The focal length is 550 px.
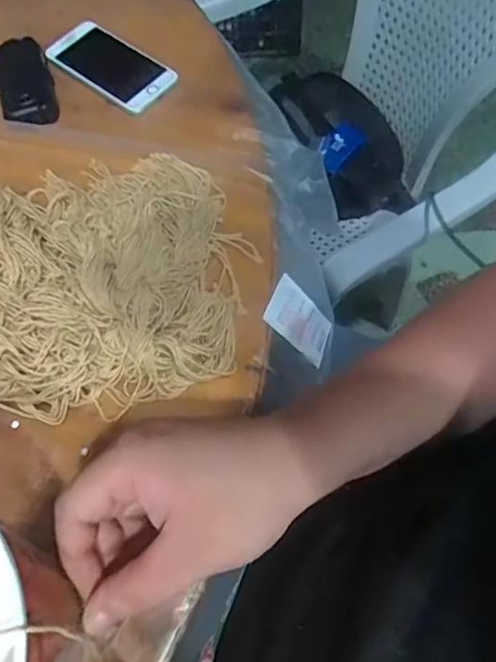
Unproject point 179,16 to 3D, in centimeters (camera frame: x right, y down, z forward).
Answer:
(-7.1, -32.7, 56.1)

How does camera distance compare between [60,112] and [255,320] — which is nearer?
[255,320]

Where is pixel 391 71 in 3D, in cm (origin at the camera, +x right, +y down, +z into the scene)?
(22.3, -40.5, 84.5)

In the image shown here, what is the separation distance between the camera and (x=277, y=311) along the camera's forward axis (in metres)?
0.437

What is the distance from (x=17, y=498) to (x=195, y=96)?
38.5cm

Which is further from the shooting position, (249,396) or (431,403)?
(249,396)

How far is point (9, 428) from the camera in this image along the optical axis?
1.309 ft

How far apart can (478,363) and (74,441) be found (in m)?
0.275

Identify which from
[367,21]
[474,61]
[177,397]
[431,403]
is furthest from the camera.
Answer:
[367,21]

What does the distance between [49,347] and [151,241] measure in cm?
11.2

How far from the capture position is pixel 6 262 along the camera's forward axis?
420 millimetres

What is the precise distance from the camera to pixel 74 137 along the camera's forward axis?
499 mm

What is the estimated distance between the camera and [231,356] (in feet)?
1.347

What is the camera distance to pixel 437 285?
1.283m

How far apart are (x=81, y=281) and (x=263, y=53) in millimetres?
1387

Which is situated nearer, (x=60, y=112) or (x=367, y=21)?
(x=60, y=112)

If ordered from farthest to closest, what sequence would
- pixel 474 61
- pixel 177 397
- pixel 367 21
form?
pixel 367 21
pixel 474 61
pixel 177 397

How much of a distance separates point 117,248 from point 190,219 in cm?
6.3

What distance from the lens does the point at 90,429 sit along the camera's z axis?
0.391m

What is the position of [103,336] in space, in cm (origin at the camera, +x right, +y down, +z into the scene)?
(-10.3, 0.4, 38.8)

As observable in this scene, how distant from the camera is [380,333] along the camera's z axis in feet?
4.072

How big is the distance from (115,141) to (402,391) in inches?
13.60

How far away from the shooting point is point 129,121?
0.506 m
